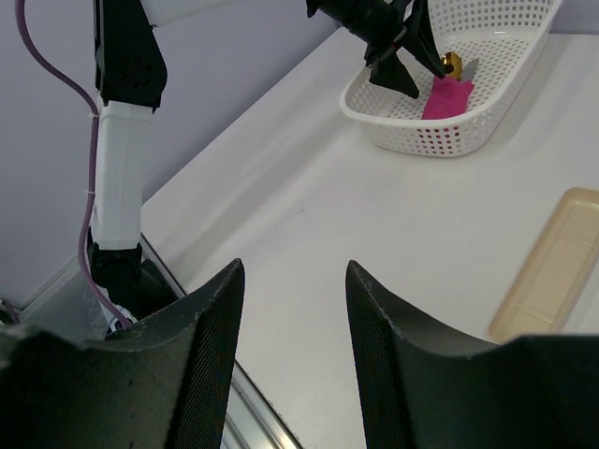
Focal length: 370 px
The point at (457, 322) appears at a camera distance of 0.378 m.
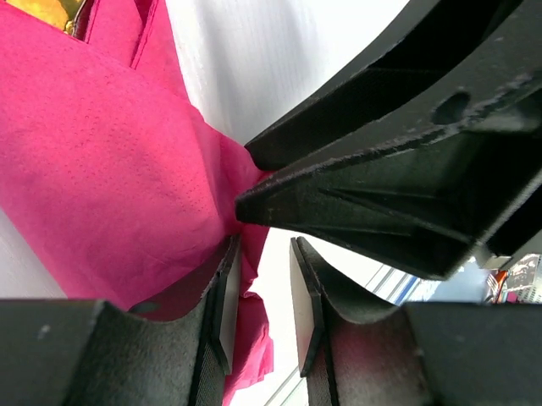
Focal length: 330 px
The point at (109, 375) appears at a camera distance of 0.036 m.
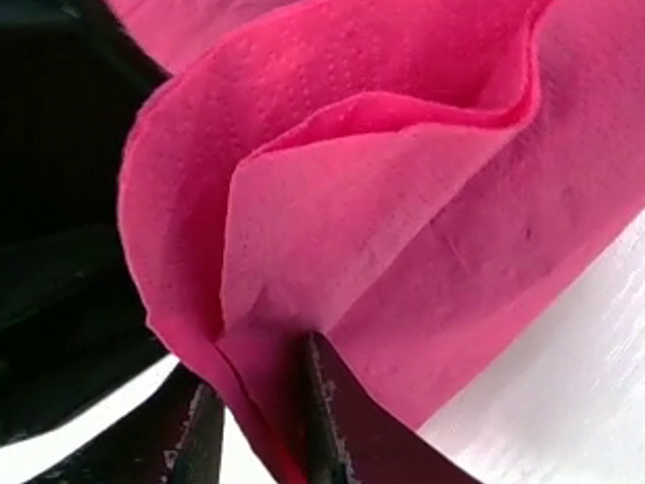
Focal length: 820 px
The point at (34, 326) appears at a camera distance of 0.124 m.
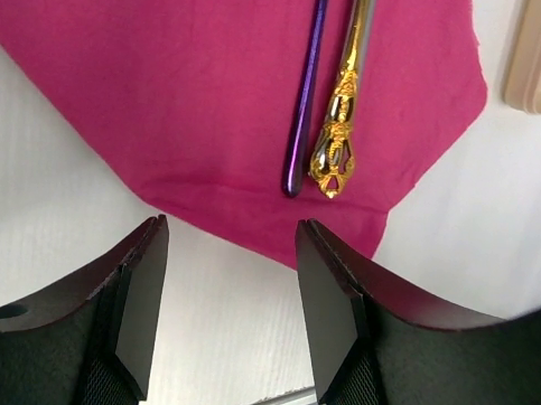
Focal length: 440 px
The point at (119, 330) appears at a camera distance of 0.089 m.
